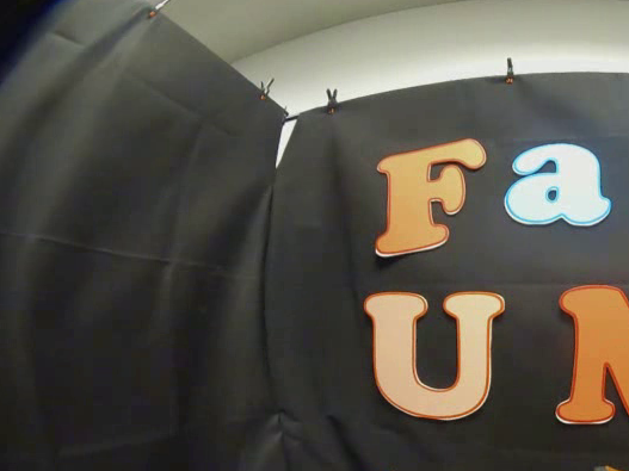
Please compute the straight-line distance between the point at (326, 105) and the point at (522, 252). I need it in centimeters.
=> Best guess: 78.6 cm.
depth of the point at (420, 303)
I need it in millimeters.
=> 721 mm from the camera.
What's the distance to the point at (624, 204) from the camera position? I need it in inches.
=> Around 21.2 in.
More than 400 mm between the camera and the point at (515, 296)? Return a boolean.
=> true
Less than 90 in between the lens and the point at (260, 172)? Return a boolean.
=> true
